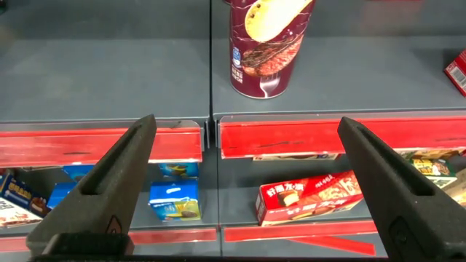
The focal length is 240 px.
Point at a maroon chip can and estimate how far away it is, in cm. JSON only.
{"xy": [269, 22], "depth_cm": 17.8}
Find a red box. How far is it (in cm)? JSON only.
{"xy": [293, 200], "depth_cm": 46.2}
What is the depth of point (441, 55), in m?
0.28
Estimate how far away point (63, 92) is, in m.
0.26
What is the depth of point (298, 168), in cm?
60.5
